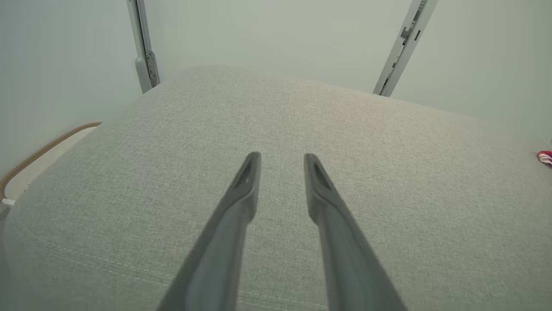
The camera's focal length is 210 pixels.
Query: Depth reading at point (332, 119)?
A) 62.4 cm
B) 36.2 cm
Result: B) 36.2 cm
Query: Depth reading at point (484, 173)?
A) 30.9 cm
B) 56.8 cm
Result: A) 30.9 cm
Query: Depth reading at point (169, 89)?
A) 78.5 cm
B) 39.8 cm
Result: B) 39.8 cm
Query: Depth reading at point (285, 168)?
A) 9.5 cm
B) 15.8 cm
C) 26.3 cm
D) 43.8 cm
Result: C) 26.3 cm
Query: Depth reading at point (415, 265)?
A) 31.3 cm
B) 20.4 cm
C) 13.3 cm
Result: B) 20.4 cm
Query: Depth reading at point (116, 289)?
A) 24.5 cm
B) 17.2 cm
Result: B) 17.2 cm
Query: How far are point (332, 119) and point (484, 173) from each other?
A) 24.5 cm
B) 13.3 cm
C) 82.7 cm
D) 45.0 cm
Result: A) 24.5 cm
Query: Point (237, 137): less than 20 cm from camera?
A) No
B) Yes
Result: A) No
